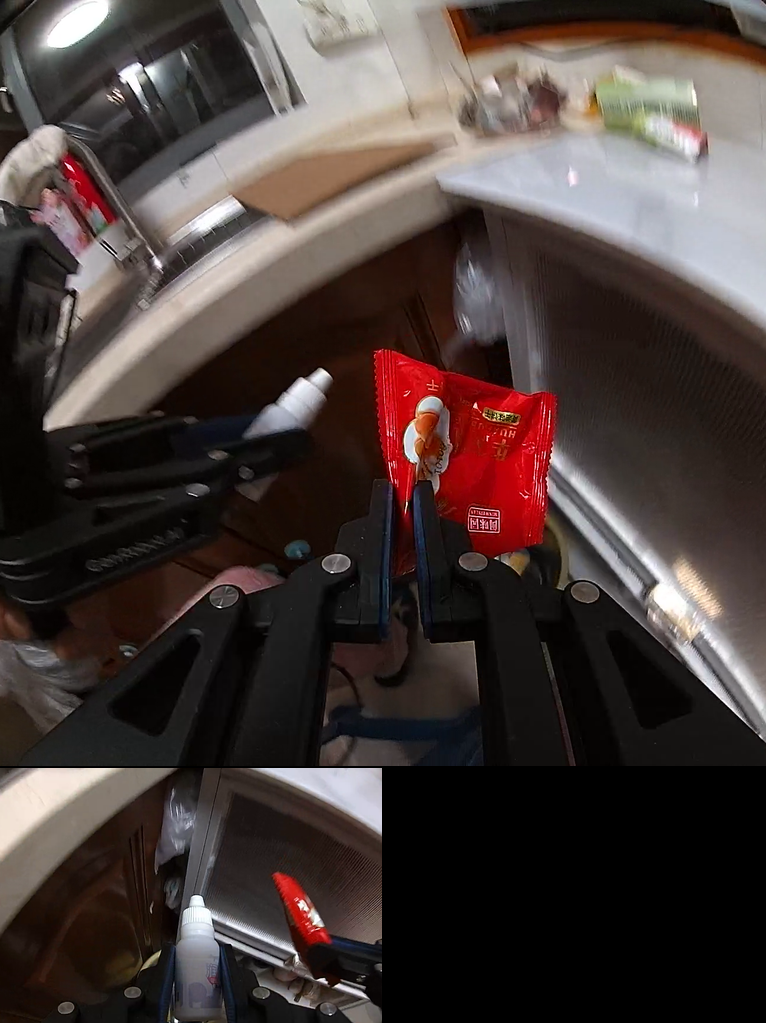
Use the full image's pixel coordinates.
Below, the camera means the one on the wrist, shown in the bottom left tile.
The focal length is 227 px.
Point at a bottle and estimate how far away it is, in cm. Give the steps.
Position in the image: (196, 952)
Endpoints: (175, 957), (219, 959)
Size in the image = √((219 - 175)² + (959 - 957)²) = 44 px
Actual size ≈ 2.2 cm
Depth = focal length · actual size / size in the image = 227 · 2.2 / 44 = 11.4 cm
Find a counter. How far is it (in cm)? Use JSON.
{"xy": [23, 814], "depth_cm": 9.7}
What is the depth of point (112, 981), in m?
0.383
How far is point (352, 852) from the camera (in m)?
0.208
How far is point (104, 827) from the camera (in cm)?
17.4
